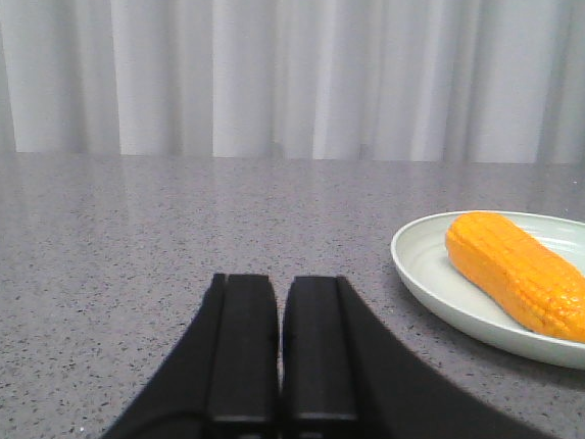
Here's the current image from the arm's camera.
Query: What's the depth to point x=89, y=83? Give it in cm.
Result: 70.5 cm
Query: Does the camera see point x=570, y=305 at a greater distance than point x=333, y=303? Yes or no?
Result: Yes
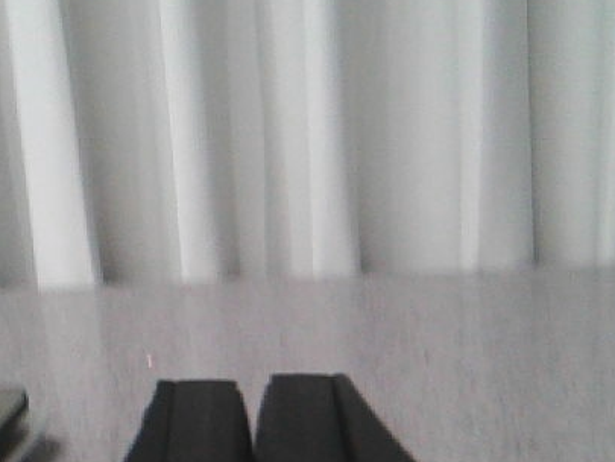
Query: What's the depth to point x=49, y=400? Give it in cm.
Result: 47.3 cm
